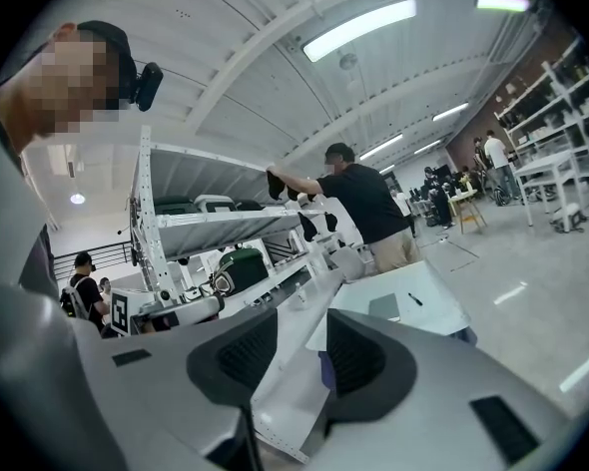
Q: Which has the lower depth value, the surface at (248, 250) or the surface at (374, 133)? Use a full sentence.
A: When the surface at (248, 250) and the surface at (374, 133) are compared by distance to the camera, the closer is the surface at (248, 250).
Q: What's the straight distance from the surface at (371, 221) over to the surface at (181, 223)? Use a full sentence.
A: The surface at (371, 221) and the surface at (181, 223) are 117.8 cm apart.
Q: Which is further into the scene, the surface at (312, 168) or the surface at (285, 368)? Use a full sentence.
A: Of the surface at (312, 168) and the surface at (285, 368), the one sitting further away is the surface at (312, 168).
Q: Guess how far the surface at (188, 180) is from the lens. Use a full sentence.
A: From the look of it, the surface at (188, 180) is 89.9 cm from the camera.
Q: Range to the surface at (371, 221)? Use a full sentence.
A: The camera is separated from the surface at (371, 221) by 106.4 cm.
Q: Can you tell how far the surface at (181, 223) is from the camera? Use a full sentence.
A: Looking through the camera, the surface at (181, 223) is about 53.9 cm away.
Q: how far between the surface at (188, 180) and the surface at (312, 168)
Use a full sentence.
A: The real-world distance between the surface at (188, 180) and the surface at (312, 168) is approximately 349.5 cm.
